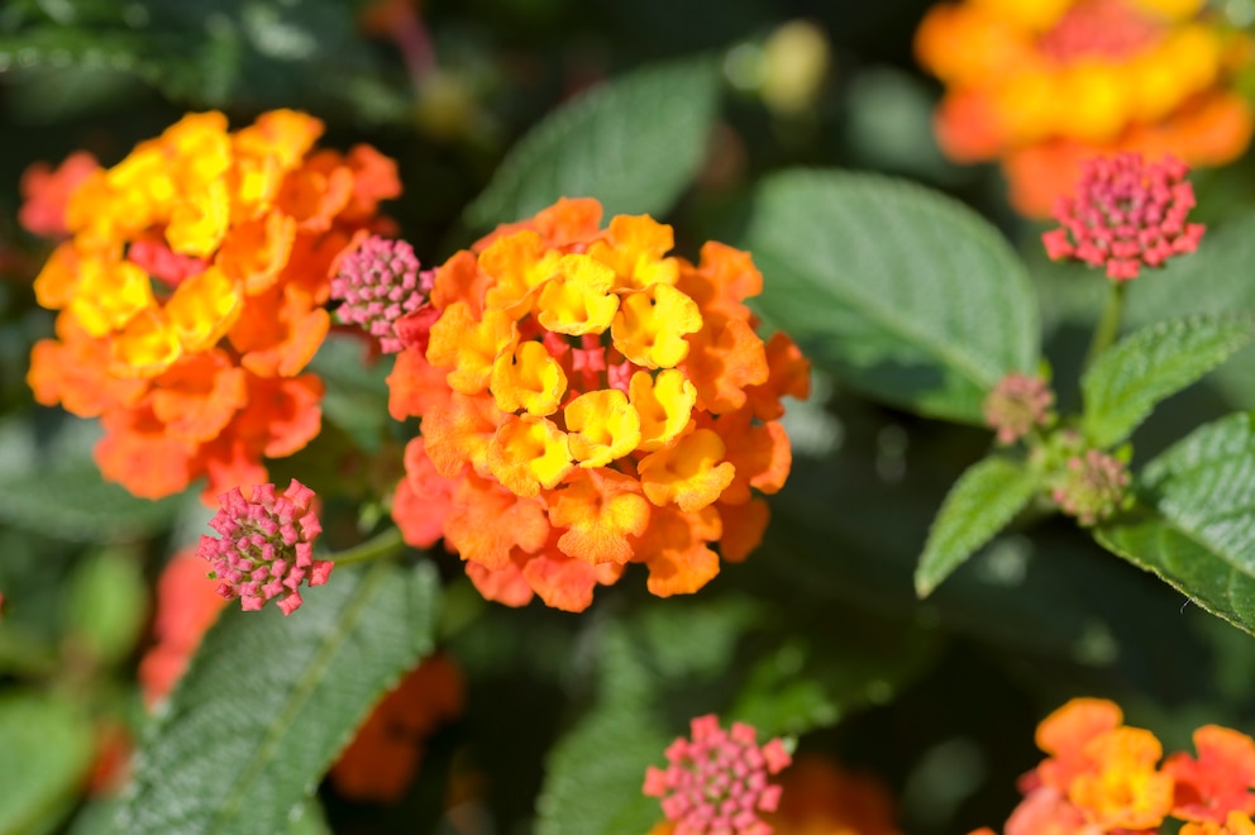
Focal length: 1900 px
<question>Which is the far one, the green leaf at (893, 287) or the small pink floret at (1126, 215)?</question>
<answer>green leaf</answer>
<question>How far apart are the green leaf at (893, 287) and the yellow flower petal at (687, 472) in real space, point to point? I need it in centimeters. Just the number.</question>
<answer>6.0</answer>
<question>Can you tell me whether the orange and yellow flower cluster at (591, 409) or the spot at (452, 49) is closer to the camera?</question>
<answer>orange and yellow flower cluster at (591, 409)</answer>
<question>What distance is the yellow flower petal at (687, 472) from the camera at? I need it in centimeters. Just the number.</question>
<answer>15.6</answer>
